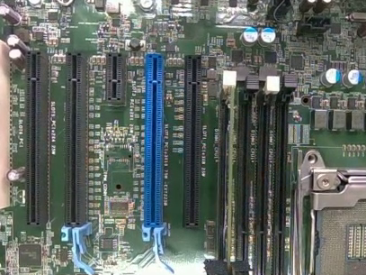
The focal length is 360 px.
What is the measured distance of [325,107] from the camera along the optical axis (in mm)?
195

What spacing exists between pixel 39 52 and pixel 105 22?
0.125ft

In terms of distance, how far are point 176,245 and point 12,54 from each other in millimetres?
130

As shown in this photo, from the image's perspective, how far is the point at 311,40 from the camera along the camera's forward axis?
197 millimetres

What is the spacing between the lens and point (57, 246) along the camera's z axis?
19.5 cm

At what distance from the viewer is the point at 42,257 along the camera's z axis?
195 millimetres

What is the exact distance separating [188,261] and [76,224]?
6.3 centimetres

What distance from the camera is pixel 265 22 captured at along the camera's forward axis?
0.198 metres

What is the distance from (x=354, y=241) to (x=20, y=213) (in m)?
0.186

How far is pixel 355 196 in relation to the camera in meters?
0.185

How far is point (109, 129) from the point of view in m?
0.197

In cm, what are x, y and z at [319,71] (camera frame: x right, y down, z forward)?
(7.7, -3.7, 19.6)

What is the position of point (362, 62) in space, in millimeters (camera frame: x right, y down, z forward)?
(102, -43, 196)

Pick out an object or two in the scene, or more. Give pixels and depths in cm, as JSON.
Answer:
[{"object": "white end latch", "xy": [230, 80], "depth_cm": 17.8}, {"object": "ram", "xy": [230, 175], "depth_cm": 19.0}, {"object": "open processor socket", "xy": [362, 229], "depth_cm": 18.9}]

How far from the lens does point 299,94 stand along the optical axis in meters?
0.196
